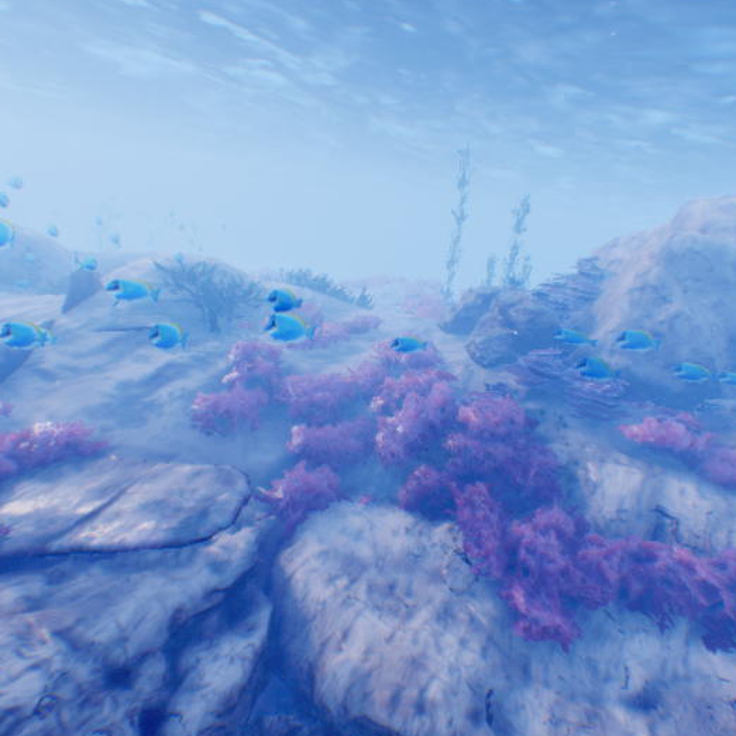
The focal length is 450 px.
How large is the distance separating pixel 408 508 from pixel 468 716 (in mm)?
3772

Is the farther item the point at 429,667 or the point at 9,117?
the point at 9,117

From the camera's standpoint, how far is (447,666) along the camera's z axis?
19.8 feet

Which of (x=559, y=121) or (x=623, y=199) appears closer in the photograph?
(x=559, y=121)

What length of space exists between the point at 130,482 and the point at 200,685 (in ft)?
9.88

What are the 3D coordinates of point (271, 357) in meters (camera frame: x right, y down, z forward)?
(-2.56, -0.31, 12.33)

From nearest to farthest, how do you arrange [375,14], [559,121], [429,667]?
[429,667], [375,14], [559,121]

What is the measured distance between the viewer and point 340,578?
7.58 metres

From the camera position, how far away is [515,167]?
1422 inches

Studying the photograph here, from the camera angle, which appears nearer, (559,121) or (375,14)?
(375,14)

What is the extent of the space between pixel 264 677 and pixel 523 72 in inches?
872

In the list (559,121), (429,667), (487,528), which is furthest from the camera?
(559,121)

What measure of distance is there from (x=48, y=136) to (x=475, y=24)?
245 ft

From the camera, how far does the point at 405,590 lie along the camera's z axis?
7533 mm

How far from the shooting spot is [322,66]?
71.6 feet

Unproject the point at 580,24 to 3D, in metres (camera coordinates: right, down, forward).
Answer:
(7.04, -11.38, 14.09)

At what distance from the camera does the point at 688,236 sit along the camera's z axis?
12.5 metres

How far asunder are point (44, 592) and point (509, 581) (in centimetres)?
650

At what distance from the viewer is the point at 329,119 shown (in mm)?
31235

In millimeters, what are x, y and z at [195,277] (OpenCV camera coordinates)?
(-5394, -2898, 14489)

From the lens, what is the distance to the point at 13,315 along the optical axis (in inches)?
488

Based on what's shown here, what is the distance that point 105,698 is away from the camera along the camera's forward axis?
5.14m

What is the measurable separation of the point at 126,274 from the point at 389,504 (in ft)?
37.5
